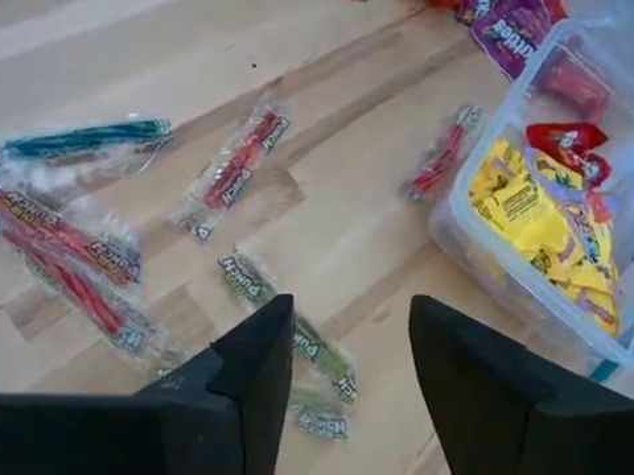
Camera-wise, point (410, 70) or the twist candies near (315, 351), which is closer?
The twist candies near (315, 351)
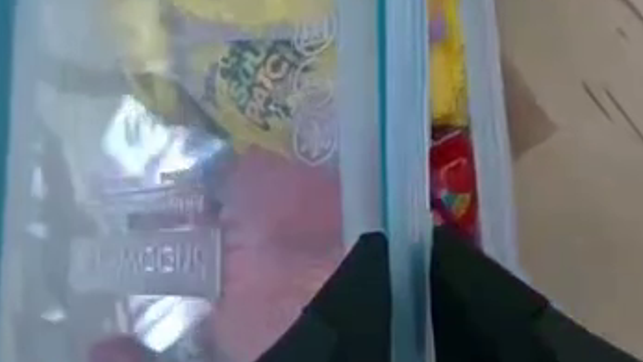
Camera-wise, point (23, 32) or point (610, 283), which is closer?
Point (610, 283)
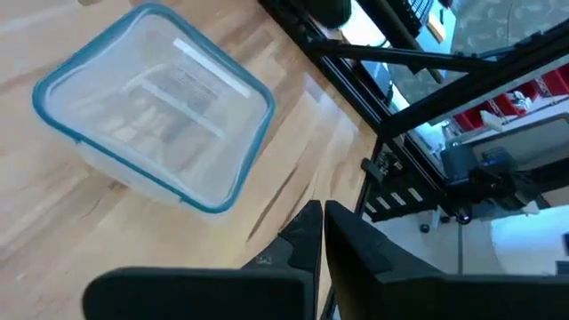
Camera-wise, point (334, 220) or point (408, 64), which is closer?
Point (334, 220)
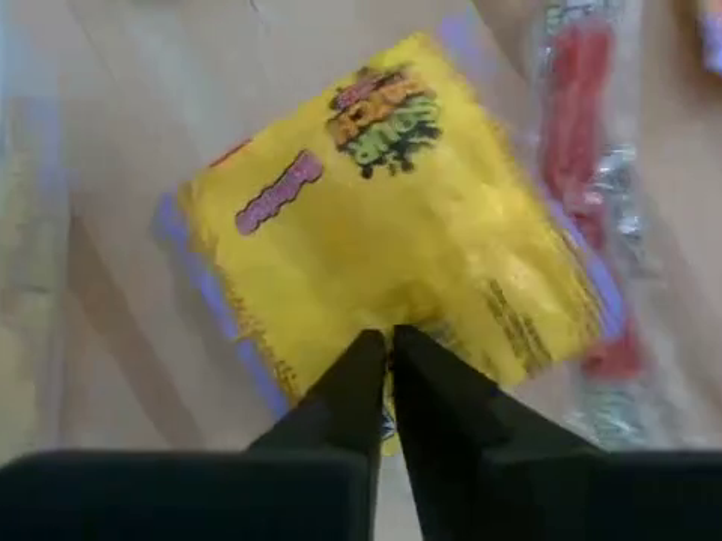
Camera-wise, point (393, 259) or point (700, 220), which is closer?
Point (393, 259)
